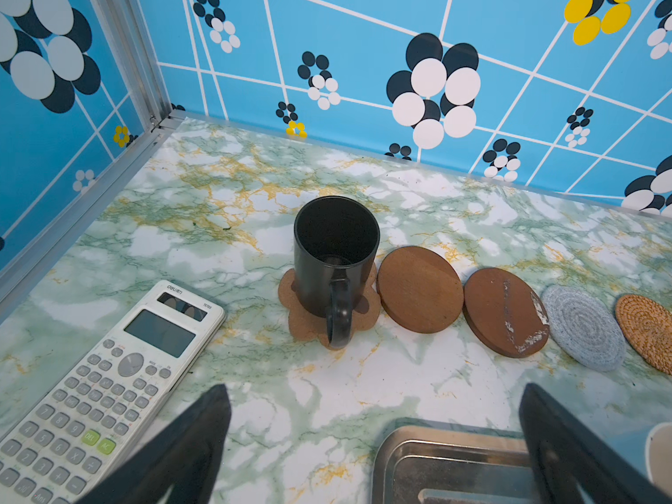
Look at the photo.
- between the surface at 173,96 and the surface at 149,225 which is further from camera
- the surface at 173,96
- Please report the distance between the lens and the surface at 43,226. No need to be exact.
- 43 cm
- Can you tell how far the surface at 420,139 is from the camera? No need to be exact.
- 52 cm
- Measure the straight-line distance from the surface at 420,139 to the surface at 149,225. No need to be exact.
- 43 cm
